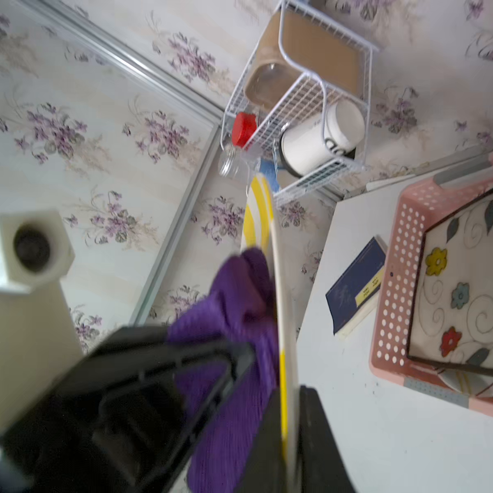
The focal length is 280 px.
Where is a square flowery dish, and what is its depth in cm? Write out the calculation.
Pixel: (473, 319)
Opposite edges: (468, 371), (483, 194)
Apparent size = sqrt((483 - 468)^2 + (371 - 194)^2) = 178 px
Real size: about 21.4 cm
Distance = focal length * real size / apparent size = 280 * 21.4 / 178 = 33.7 cm
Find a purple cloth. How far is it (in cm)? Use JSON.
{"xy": [234, 314], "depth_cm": 11.1}
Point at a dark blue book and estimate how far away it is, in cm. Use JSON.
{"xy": [352, 293], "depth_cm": 60.8}
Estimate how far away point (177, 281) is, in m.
0.669
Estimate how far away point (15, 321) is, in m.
0.116
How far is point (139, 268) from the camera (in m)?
0.628
